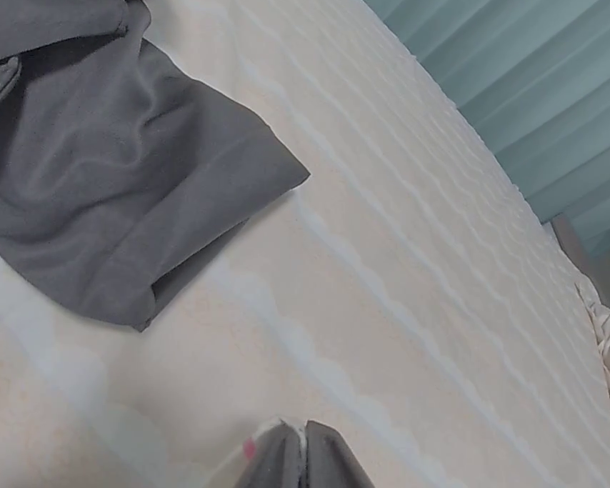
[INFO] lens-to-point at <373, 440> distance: 16.5 cm
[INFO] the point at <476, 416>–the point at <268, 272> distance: 18.7 cm
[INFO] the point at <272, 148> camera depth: 17.6 cm
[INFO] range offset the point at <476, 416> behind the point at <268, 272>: 6.0 cm
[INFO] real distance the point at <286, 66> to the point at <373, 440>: 29.2 cm
